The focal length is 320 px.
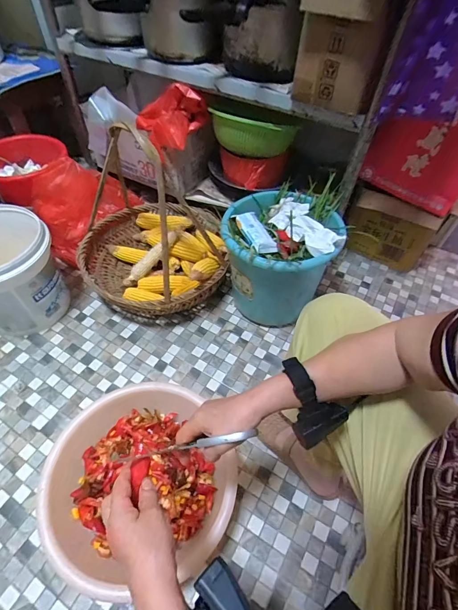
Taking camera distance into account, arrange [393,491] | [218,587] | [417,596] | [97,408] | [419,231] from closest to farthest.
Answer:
[417,596] < [218,587] < [393,491] < [97,408] < [419,231]

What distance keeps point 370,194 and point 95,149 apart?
920 mm

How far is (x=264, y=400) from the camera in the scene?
1.309ft

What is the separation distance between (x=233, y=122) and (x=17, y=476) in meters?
1.020

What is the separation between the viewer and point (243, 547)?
0.631m

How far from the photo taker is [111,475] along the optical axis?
2.119 ft

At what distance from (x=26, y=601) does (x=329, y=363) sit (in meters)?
0.684

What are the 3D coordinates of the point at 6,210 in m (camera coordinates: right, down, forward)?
(-0.570, -0.242, 0.829)

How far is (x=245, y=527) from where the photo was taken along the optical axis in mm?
650

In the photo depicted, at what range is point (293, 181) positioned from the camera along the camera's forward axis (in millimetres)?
1107

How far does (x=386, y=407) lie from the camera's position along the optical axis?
1.437 ft

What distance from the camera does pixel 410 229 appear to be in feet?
3.266

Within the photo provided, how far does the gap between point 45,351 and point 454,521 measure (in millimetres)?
915

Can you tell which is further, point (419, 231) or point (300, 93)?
point (419, 231)

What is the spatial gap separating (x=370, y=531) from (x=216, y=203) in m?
1.023

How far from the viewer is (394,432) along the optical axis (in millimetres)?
424

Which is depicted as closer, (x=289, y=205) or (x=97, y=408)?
(x=97, y=408)

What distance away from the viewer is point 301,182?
111.7cm

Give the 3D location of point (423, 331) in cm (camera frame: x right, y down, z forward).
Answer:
(22.6, 3.0, 37.5)

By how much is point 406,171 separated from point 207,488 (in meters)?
0.959

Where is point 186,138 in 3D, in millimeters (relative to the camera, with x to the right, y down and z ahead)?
(-135, -528, 1023)

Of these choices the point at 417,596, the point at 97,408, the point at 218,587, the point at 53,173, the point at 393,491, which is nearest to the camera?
the point at 417,596
